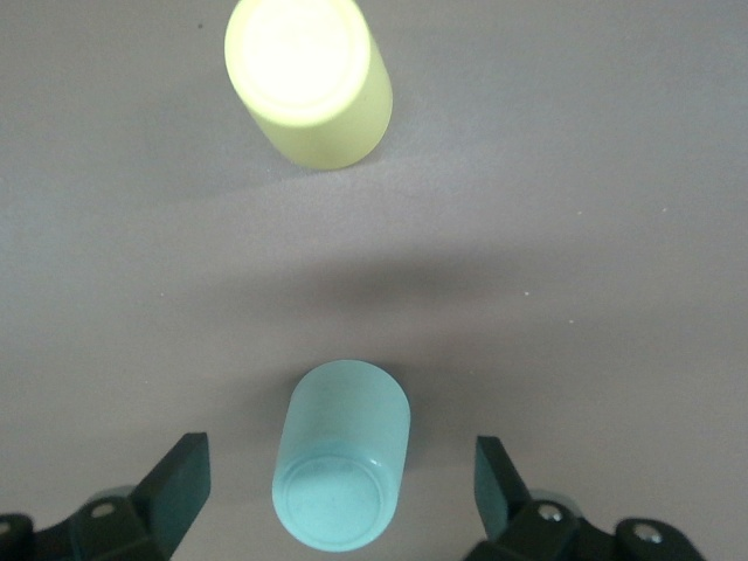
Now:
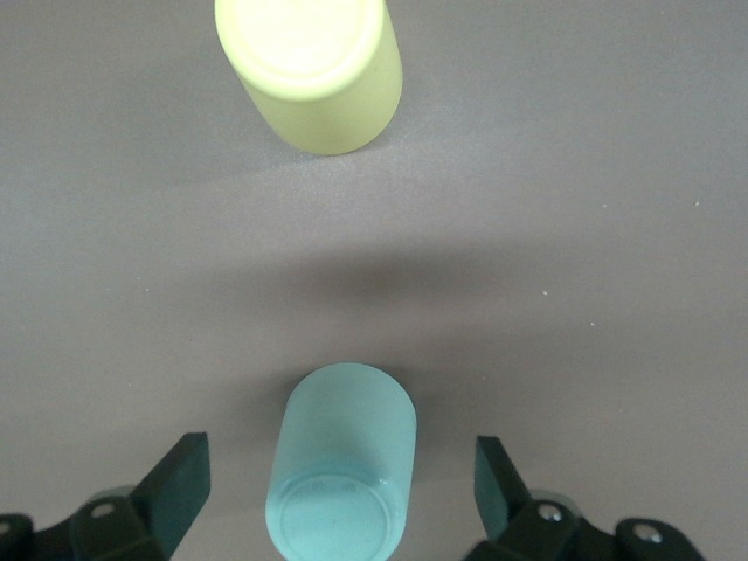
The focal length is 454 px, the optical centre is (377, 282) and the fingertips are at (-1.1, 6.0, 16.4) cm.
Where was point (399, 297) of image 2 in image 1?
[393, 299]
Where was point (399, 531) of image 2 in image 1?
[392, 507]
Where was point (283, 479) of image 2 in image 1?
[287, 462]
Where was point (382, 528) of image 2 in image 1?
[376, 504]
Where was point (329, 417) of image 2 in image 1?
[329, 408]
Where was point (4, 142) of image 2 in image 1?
[33, 161]
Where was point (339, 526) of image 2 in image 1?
[337, 502]
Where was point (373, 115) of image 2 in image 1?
[365, 135]
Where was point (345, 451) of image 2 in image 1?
[343, 437]
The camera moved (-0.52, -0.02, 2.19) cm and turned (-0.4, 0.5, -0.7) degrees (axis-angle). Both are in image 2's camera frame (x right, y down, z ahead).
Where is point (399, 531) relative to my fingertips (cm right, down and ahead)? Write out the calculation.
Same point in image 1: (392, 507)
Lens distortion: small
With the camera's turn undone = (392, 507) rotated by (0.4, -0.5, 0.7) degrees = (385, 503)
Shift in y = 503 - 531 = -28 px
Pixels from centre = 503 - 282 = 221 px
Depth = (focal length * move down - pixels from centre * move ahead) / shift = (454 * (-0.02) - 221 * 2.19) / (-28) = (-9.08 - 483.99) / (-28) = -493.07 / (-28) = 17.6 cm
Right of the camera: about 0.9 cm
Down from the camera: about 9.8 cm
Offset = (right, down, depth) - fingertips = (0.9, 9.8, 17.6) - (-1.1, 6.0, 16.4) = (2.0, 3.8, 1.2) cm
Would closing now pinch that exact spot? no
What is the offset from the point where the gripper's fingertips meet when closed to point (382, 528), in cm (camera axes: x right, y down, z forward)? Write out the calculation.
Same point in image 1: (376, 504)
Lens distortion: small
With the camera's turn undone = (376, 504) rotated by (0.4, -0.5, 0.7) degrees = (369, 500)
Shift in y = 500 - 528 = -28 px
Pixels from centre = 500 - 282 = 218 px
Depth = (focal length * move down - pixels from centre * move ahead) / shift = (454 * (-0.02) - 218 * 2.19) / (-28) = (-9.08 - 477.42) / (-28) = -486.5 / (-28) = 17.4 cm
Right of the camera = (x - centre x) * depth / focal length = (382 - 377) * 17.4 / 454 = 0.2 cm
Down from the camera = (y - centre y) * depth / focal length = (528 - 282) * 17.4 / 454 = 9.4 cm
Offset = (right, down, depth) - fingertips = (0.2, 9.4, 17.4) - (-1.1, 6.0, 16.4) = (1.3, 3.4, 1.0) cm
Would closing now pinch that exact spot? no
